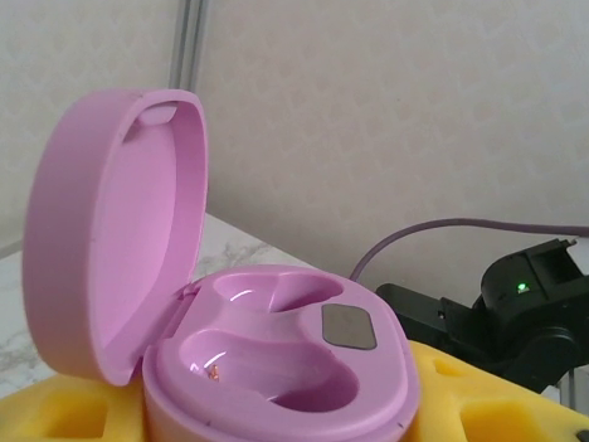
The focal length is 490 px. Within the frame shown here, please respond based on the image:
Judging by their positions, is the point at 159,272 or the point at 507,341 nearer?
the point at 159,272

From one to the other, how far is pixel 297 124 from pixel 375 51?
169 mm

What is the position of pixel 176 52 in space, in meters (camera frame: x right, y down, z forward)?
(-0.198, -0.284, 0.818)

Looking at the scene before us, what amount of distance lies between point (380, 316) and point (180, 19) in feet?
2.659

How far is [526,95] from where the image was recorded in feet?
2.109

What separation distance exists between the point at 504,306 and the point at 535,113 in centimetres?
40.8

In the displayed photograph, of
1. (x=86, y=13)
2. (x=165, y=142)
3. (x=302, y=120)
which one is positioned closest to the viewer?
(x=165, y=142)

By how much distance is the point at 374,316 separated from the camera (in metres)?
0.084

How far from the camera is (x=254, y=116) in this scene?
832 millimetres

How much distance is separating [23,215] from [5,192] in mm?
53

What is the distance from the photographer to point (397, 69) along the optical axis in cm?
70.4

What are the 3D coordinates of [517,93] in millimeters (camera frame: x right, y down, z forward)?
(291, -166, 647)

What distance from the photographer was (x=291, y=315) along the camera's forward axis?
0.268 ft

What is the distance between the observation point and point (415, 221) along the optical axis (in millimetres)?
766

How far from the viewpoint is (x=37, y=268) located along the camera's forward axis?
0.052m

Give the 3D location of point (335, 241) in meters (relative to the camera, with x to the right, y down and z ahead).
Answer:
(0.069, 0.034, 0.841)

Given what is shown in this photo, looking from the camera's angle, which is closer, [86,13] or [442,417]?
[442,417]

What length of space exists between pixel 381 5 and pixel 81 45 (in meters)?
0.413

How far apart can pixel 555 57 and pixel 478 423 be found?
66.6cm

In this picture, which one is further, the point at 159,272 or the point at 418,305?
the point at 418,305

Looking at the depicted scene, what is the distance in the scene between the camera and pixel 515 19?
0.620 meters

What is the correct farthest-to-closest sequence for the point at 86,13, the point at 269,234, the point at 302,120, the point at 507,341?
the point at 269,234
the point at 302,120
the point at 86,13
the point at 507,341

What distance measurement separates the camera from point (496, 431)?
6.6 centimetres
